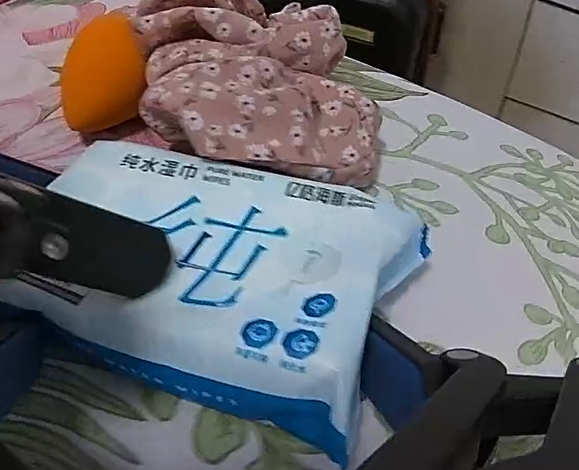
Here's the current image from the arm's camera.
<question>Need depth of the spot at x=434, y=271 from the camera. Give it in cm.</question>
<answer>19.0 centimetres</answer>
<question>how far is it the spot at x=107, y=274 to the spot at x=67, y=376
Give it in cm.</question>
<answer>4.6 centimetres</answer>
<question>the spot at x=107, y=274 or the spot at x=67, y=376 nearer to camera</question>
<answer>The spot at x=107, y=274</answer>
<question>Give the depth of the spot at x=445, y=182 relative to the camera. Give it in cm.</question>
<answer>22.2 centimetres</answer>
